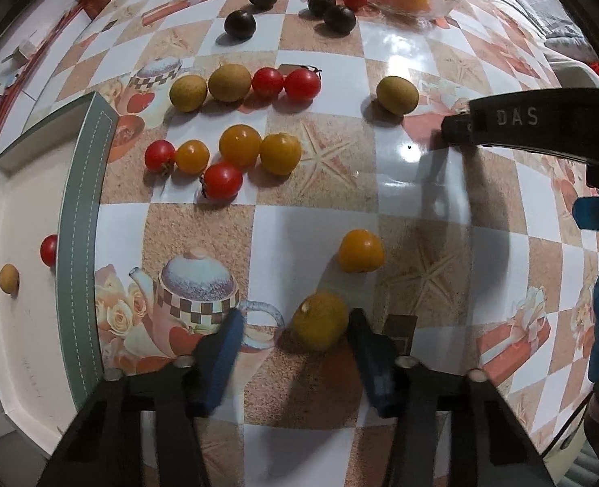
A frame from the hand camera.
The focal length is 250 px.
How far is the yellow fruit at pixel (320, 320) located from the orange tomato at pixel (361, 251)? 3.6 cm.
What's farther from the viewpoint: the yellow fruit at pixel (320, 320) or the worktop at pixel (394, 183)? The worktop.
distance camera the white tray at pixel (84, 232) 11.2 cm.
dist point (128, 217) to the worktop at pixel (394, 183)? 16.2 cm.
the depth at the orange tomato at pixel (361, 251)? 11.0 cm.
